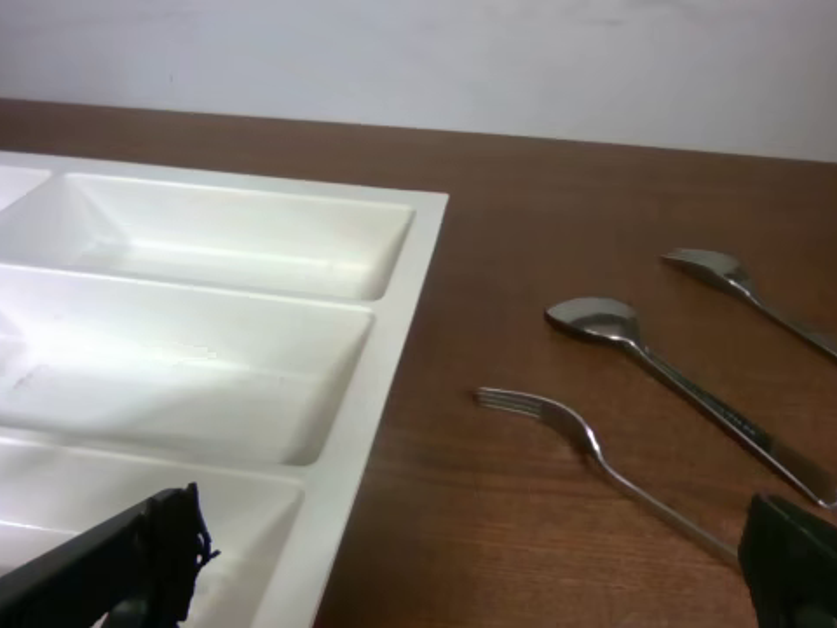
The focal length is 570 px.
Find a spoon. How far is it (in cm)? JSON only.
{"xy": [595, 320], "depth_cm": 35.2}
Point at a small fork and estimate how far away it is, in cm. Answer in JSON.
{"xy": [525, 403], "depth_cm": 31.1}
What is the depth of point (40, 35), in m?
0.563
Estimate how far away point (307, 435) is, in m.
0.289
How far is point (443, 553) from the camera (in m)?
0.245
